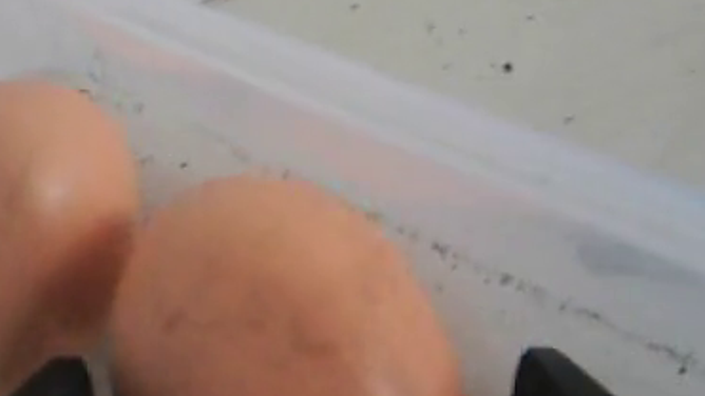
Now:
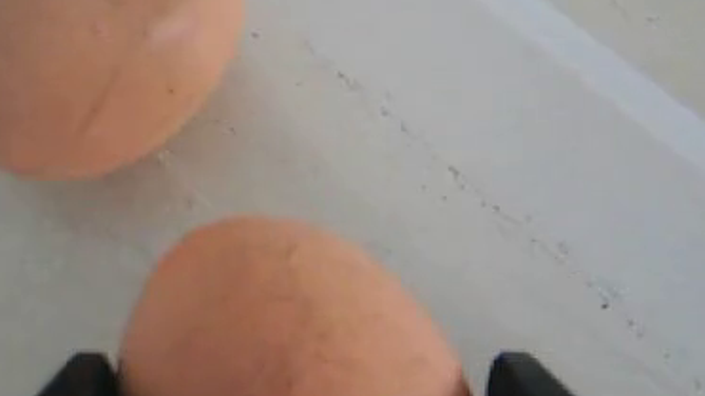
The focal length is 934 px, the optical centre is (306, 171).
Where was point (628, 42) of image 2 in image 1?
out of view
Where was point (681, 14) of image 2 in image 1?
out of view
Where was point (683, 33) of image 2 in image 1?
out of view
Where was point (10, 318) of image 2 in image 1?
out of view
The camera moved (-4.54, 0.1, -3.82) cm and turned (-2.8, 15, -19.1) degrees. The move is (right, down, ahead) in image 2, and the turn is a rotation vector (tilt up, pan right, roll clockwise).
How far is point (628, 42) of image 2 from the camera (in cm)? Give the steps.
Same point in image 1: out of view, so can't triangulate
Depth by eye ≈ 19.9 cm
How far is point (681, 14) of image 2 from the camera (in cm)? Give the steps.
Same point in image 1: out of view, so can't triangulate
Depth by eye ≈ 20.1 cm
